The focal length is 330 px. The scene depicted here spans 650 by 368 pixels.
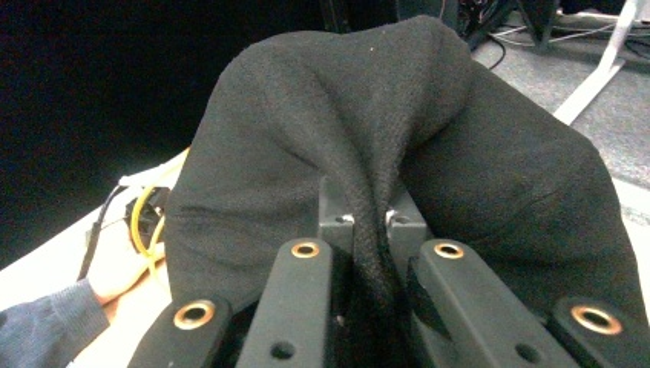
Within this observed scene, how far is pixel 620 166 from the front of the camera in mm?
1114

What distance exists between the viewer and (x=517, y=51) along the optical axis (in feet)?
5.535

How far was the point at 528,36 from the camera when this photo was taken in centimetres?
174.7

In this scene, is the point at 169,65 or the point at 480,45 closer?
the point at 169,65

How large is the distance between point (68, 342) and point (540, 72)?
188.3cm

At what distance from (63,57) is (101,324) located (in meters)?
0.867

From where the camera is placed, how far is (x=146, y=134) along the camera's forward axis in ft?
3.997

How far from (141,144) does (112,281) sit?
2.887 ft

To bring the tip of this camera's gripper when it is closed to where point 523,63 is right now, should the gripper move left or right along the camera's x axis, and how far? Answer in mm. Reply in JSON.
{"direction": "right", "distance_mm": 962}

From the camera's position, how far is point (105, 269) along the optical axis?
1.573 ft

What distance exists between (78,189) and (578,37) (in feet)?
7.392

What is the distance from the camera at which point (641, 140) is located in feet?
3.804

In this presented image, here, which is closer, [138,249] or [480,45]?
[138,249]

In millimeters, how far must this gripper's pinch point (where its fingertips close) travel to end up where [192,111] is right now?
1328

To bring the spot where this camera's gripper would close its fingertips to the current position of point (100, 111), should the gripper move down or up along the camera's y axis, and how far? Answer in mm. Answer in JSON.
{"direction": "up", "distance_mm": 244}

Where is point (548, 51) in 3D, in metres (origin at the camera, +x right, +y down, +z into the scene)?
(1.100, -0.651, 1.626)

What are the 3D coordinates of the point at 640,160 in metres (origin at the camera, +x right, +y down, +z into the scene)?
(1.058, -0.078, 1.111)

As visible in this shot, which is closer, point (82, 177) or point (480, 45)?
point (82, 177)

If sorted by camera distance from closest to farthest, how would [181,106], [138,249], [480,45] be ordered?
1. [138,249]
2. [181,106]
3. [480,45]

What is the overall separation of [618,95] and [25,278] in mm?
1923

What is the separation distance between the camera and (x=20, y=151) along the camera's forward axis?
0.983m

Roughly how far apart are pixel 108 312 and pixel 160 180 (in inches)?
8.46

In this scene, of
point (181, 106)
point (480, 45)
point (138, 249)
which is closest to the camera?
point (138, 249)

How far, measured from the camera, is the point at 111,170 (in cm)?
119.6

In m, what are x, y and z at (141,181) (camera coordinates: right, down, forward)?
(-0.252, -0.003, 0.458)

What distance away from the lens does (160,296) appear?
0.492 metres

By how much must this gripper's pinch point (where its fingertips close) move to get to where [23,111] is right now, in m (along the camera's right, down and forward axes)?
(-0.869, -0.214, 0.835)
